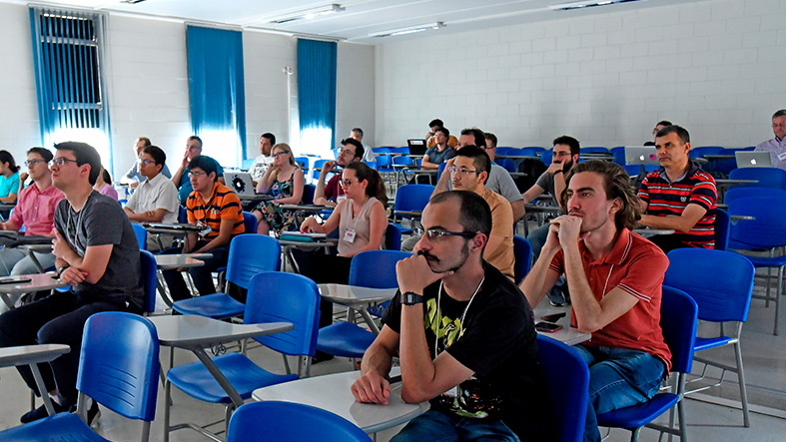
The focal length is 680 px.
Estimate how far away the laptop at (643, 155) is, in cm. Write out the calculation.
Edge pixels: (625, 155), (656, 155)
Physical span ≈ 38.3 cm
Span in pixels = 656 - 625 = 31 px
Depth = focal length * physical span / span in pixels = 680 * 38.3 / 31 = 840.1 cm
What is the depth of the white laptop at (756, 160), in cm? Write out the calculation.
Edge pixels: (736, 159), (770, 158)
Physical span ≈ 34.4 cm
Span in pixels = sqrt((770 - 736)^2 + (159 - 158)^2) = 34 px
Depth = focal length * physical span / span in pixels = 680 * 34.4 / 34 = 688.0 cm
